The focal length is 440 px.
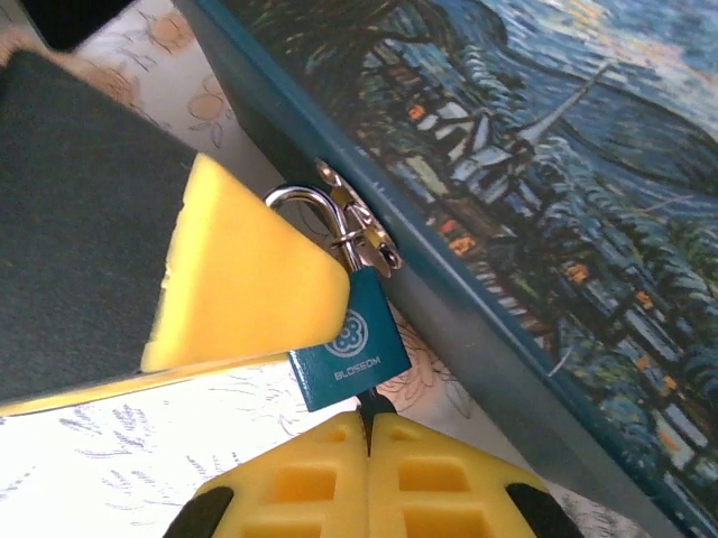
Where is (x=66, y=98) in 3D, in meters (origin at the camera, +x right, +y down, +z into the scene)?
(-0.044, -0.025, 0.064)

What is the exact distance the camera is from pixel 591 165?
0.226 ft

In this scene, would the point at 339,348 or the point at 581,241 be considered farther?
the point at 339,348

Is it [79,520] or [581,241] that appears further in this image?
[79,520]

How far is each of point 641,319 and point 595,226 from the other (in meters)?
0.015

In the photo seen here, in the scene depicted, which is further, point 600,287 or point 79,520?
point 79,520

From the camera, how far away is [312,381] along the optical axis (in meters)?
0.089

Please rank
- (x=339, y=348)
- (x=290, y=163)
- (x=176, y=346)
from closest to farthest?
(x=176, y=346), (x=339, y=348), (x=290, y=163)

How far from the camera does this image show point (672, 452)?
57mm

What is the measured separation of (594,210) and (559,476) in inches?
2.84

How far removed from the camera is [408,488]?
7.1 centimetres

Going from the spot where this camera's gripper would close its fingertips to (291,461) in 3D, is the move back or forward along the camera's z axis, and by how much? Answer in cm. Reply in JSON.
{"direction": "back", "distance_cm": 2.1}

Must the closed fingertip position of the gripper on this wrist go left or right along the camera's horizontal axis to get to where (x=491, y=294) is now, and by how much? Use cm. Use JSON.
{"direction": "right", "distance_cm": 1.8}

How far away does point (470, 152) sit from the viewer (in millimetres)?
70

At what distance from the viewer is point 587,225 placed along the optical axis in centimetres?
6.6

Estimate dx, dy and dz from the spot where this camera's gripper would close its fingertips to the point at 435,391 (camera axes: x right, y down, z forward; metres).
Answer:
(0.021, 0.001, 0.038)

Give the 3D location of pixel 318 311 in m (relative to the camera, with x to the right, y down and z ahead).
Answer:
(-0.009, 0.008, 0.086)

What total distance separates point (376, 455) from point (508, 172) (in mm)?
51

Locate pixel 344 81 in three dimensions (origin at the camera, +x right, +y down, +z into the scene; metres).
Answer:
(-0.003, -0.032, 0.075)

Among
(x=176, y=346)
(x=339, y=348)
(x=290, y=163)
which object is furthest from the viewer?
(x=290, y=163)

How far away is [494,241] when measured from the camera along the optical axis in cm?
6.5

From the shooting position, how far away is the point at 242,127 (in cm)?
15.2

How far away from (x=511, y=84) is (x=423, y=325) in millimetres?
63

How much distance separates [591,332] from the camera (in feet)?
0.203

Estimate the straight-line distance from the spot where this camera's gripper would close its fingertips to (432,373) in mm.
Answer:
45

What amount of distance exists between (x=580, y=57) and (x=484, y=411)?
0.096 metres
